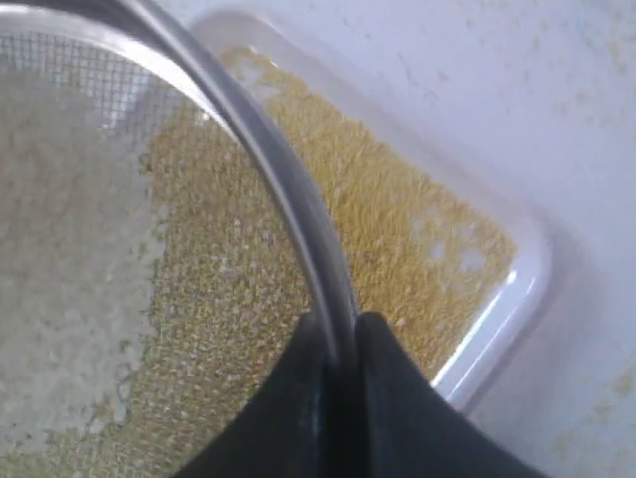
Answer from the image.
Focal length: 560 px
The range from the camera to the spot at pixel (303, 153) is 242 millimetres.
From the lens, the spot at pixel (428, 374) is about 231 millimetres away.
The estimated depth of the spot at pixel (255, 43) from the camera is 250 millimetres.
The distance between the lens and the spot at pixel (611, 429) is 226 millimetres.
